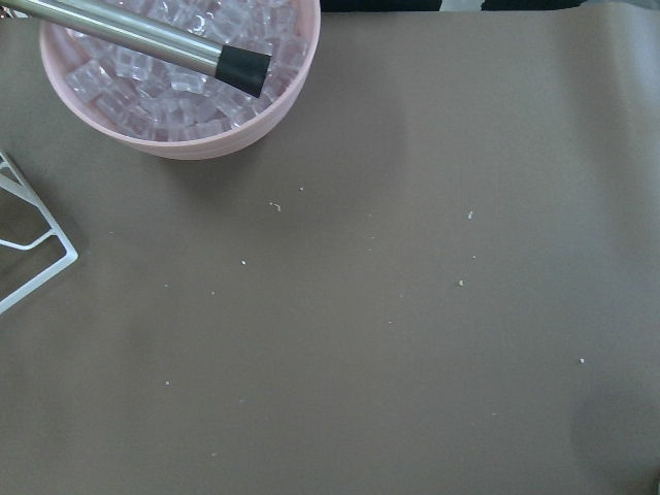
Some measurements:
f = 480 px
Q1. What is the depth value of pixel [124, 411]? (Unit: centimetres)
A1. I'd estimate 37.3 cm.

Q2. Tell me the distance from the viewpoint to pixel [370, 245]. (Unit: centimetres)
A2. It's about 40.7 cm away.

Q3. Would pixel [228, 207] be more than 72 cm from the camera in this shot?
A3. No

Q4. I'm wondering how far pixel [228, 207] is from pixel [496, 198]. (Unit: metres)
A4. Estimated: 0.232 m.

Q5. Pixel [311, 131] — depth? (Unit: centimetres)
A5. Estimated at 42.9 cm.

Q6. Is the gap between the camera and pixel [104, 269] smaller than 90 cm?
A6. Yes

